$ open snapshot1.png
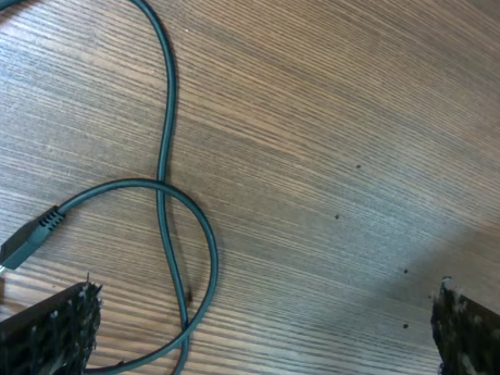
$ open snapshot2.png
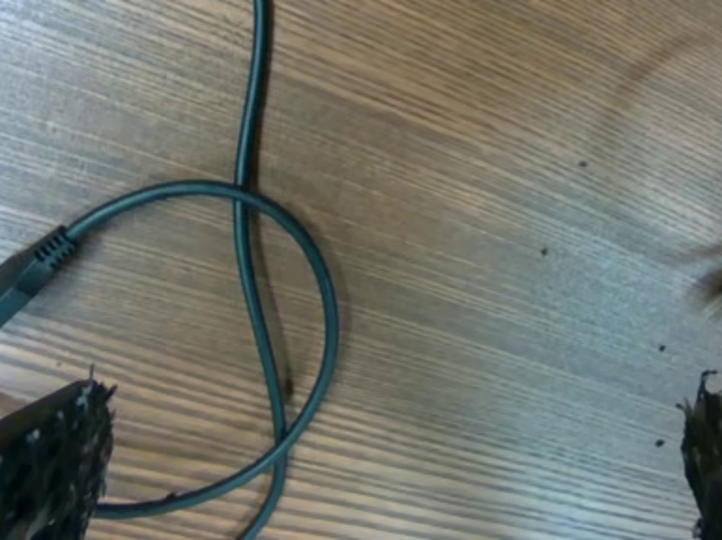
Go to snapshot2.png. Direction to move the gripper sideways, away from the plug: right.
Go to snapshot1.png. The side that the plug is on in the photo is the left.
